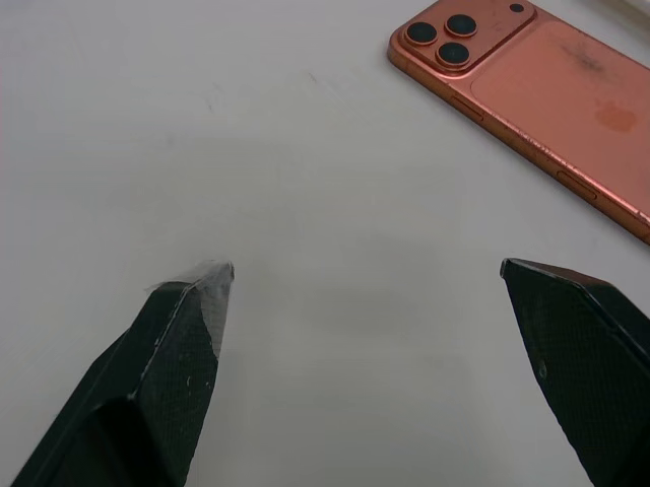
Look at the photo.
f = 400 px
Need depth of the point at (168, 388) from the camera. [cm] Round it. 6 cm
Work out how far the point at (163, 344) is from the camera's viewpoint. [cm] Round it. 6 cm
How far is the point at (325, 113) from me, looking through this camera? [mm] 172 mm
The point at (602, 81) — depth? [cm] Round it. 17 cm
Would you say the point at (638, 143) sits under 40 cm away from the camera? yes
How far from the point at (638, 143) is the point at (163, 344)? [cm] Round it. 19 cm
